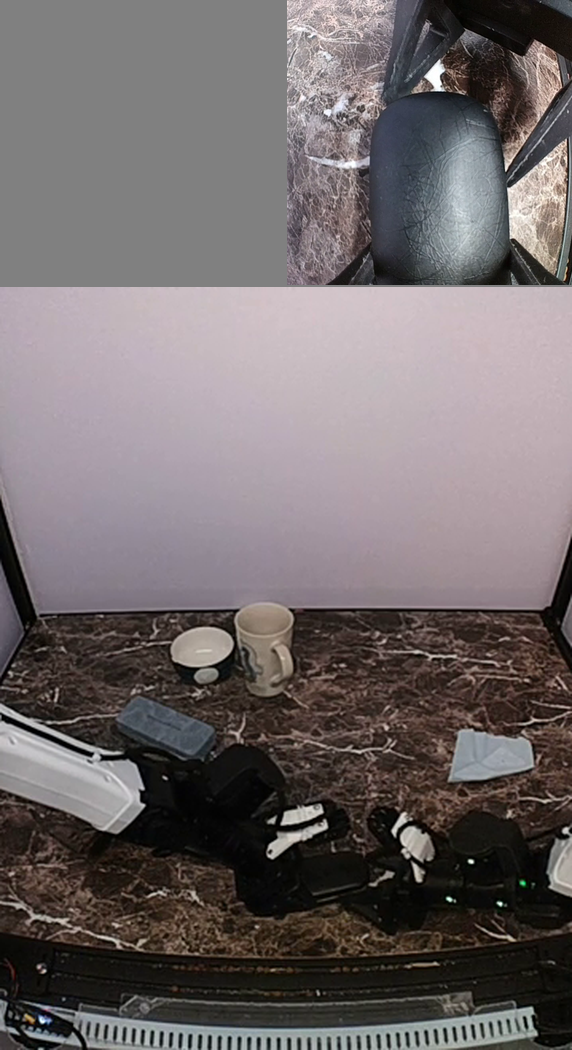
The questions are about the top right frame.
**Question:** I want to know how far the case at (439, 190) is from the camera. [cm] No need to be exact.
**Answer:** Estimated at 7 centimetres.

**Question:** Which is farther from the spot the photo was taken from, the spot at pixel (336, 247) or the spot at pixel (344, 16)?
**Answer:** The spot at pixel (344, 16) is more distant.

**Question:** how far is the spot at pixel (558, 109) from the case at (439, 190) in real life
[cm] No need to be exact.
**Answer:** roughly 6 centimetres

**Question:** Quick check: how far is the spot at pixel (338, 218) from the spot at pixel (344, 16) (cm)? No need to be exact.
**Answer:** Best guess: 16 centimetres.

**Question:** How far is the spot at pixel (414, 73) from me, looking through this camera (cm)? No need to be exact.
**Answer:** Approximately 12 centimetres.

